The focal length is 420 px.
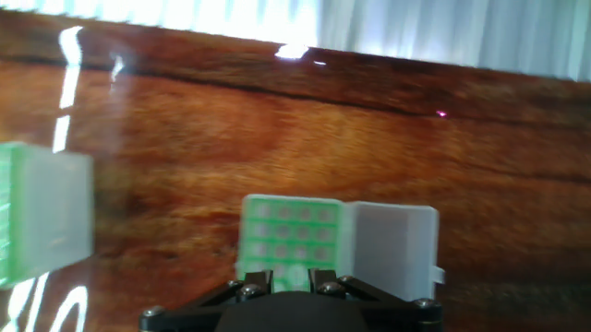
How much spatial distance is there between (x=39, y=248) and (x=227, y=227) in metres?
0.190

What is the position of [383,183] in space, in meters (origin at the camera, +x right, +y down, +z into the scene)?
(0.102, 0.025, 0.496)

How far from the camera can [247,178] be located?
50.1cm

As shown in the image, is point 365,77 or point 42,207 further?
point 365,77

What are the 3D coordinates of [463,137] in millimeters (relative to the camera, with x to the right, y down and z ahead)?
(196, -29, 497)

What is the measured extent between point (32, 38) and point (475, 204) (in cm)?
57.5

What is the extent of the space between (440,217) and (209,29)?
36.0 cm

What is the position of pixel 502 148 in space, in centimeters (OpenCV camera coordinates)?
(24.2, -1.7, 49.6)

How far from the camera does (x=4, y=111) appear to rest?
513 millimetres

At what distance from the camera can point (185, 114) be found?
0.507 m

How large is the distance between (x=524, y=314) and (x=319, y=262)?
28.6 cm

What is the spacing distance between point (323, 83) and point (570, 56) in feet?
0.977

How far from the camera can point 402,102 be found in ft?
1.647

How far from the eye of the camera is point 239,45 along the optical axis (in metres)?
0.512

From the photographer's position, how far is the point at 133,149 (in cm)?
50.6

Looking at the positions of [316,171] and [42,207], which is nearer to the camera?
[42,207]

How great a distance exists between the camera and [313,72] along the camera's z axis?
1.664 ft

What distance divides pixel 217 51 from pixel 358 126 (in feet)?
0.643

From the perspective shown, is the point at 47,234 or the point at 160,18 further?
the point at 160,18

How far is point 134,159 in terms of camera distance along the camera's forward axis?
50.5 centimetres

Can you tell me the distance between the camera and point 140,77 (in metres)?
0.512
